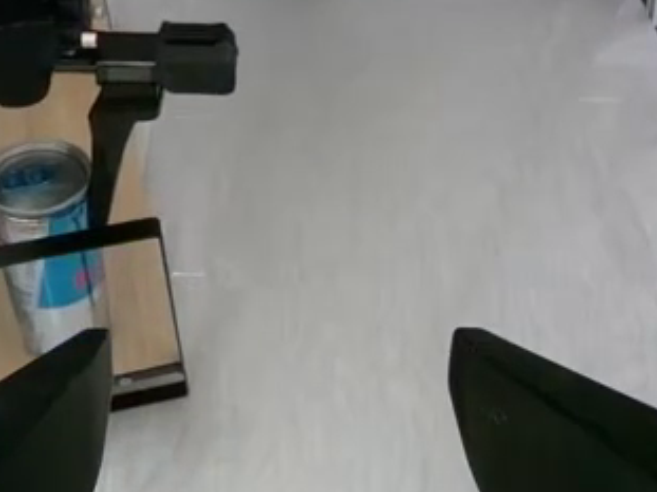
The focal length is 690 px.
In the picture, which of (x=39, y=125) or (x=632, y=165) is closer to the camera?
(x=39, y=125)

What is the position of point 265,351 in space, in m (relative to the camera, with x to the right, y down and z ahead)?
(-0.044, 0.071, 0.459)

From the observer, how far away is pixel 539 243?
537 millimetres

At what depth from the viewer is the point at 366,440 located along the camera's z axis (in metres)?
0.43

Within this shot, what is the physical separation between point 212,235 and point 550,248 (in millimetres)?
250

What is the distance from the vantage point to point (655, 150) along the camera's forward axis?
1.991 ft

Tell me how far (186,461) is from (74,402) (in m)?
0.35

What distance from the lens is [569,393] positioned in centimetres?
8.6

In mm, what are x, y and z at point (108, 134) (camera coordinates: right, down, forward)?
(-95, -48, 284)

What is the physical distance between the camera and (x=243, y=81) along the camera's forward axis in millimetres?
617

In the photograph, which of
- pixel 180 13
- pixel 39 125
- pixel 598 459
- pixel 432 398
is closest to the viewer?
pixel 598 459

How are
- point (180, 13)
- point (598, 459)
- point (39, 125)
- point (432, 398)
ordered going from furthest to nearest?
point (180, 13)
point (39, 125)
point (432, 398)
point (598, 459)

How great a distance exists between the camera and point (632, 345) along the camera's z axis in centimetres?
49.4

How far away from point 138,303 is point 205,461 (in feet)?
0.35

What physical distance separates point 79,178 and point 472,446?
0.829 ft

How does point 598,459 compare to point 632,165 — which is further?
point 632,165

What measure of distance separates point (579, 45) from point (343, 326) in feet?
1.28

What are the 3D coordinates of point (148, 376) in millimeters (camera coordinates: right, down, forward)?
(-108, 79, 399)

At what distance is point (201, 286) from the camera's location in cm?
48.3

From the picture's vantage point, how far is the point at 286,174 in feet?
1.82

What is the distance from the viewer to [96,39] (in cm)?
27.2

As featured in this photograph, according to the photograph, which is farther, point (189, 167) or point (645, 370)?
point (189, 167)

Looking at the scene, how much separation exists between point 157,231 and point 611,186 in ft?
1.35
